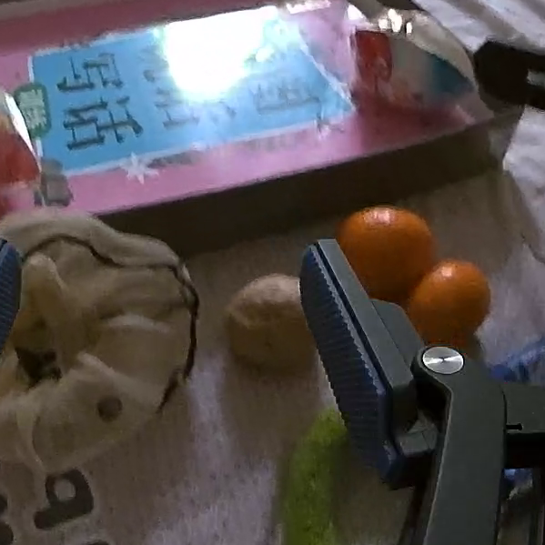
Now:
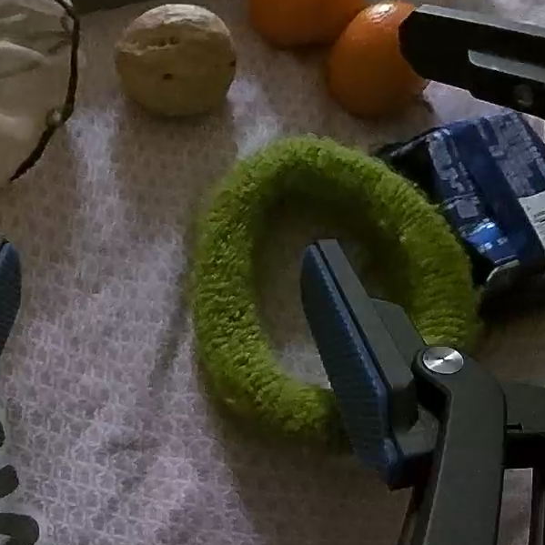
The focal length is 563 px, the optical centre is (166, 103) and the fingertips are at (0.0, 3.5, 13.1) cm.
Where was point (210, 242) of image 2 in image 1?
[301, 479]
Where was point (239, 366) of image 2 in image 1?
out of view
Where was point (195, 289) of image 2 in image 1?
[286, 511]
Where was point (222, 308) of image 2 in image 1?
[309, 527]
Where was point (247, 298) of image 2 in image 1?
[328, 519]
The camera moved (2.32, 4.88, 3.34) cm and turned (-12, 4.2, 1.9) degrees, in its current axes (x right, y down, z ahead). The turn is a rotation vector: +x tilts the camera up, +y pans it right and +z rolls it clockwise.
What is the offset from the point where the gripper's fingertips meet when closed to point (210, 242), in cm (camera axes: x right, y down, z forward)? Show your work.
Match in image 1: (301, 479)
Lens distortion: too large to triangulate
Depth ≈ 13.2 cm
Right of the camera = (x − centre x) × depth ÷ focal length = (210 − 166) × 13.2 ÷ 563 = 1.0 cm
Down from the camera = (y − centre y) × depth ÷ focal length = (242 − 103) × 13.2 ÷ 563 = 3.3 cm
From the fingertips = (right, down, depth) − fingertips = (1.0, 3.3, 13.2) − (0.0, 3.5, 13.1) = (1.0, -0.2, 0.1) cm
Between the fingers? yes
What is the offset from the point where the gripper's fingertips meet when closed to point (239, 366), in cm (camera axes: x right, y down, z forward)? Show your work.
Match in image 1: out of view, so can't triangulate
Depth ≈ 11.2 cm
Right of the camera ≈ 1.6 cm
Down from the camera ≈ 5.7 cm
From the fingertips = (right, down, depth) − fingertips = (1.6, 5.7, 11.2) − (0.0, 3.5, 13.1) = (1.6, 2.2, -1.9) cm
Between the fingers? maybe
